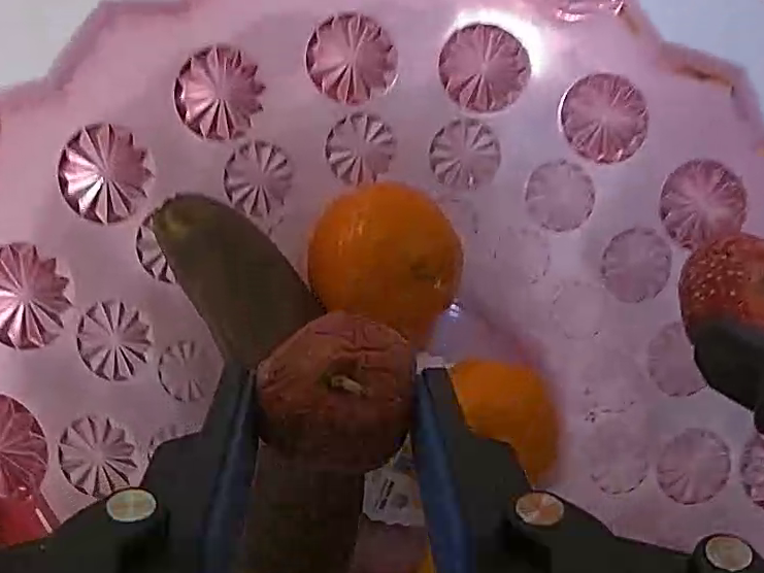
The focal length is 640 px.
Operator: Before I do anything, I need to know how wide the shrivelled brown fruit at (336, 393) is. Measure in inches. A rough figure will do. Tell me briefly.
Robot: Approximately 1 inch.
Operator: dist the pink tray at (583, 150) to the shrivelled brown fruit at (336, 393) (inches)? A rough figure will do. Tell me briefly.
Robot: Close to 5 inches.
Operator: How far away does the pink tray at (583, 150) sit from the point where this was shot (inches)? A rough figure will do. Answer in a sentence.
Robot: I'd say 8 inches.
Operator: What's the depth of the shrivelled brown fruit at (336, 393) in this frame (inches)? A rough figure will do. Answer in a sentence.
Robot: I'd estimate 4 inches.
